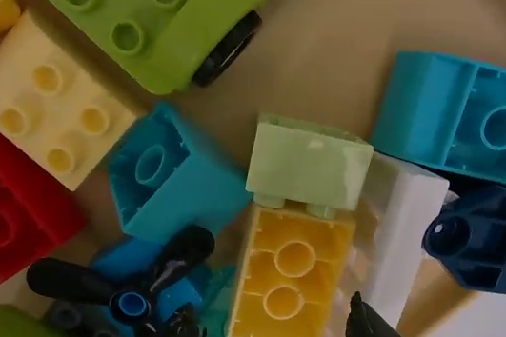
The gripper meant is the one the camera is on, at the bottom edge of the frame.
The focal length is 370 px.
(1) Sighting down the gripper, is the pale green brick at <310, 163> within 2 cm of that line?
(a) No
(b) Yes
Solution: (a)
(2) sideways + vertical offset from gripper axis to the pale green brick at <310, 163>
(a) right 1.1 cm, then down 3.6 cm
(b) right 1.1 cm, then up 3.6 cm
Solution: (b)
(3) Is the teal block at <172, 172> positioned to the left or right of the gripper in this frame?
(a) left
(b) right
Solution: (a)
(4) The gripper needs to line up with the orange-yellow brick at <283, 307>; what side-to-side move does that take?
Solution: Right 0.5 cm.
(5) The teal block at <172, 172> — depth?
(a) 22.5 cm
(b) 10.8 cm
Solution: (b)
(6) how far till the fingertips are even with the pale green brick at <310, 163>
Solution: 2.1 cm.
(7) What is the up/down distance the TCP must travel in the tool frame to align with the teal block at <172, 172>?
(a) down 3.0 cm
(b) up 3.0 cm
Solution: (b)
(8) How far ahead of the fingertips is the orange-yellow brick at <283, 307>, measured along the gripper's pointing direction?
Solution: 1.8 cm.
